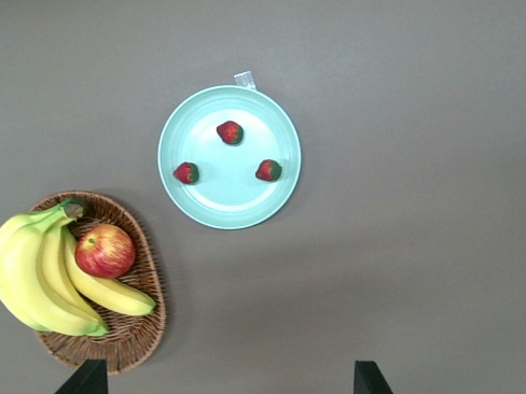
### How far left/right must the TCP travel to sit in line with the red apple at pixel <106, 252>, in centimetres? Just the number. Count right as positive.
-19.3

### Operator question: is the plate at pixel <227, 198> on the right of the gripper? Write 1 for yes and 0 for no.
0

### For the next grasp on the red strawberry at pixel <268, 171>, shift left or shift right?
right

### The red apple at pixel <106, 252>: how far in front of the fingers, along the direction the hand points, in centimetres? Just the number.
38.7

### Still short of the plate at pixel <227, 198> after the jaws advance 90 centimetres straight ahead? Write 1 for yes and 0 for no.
0

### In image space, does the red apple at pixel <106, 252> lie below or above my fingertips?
above

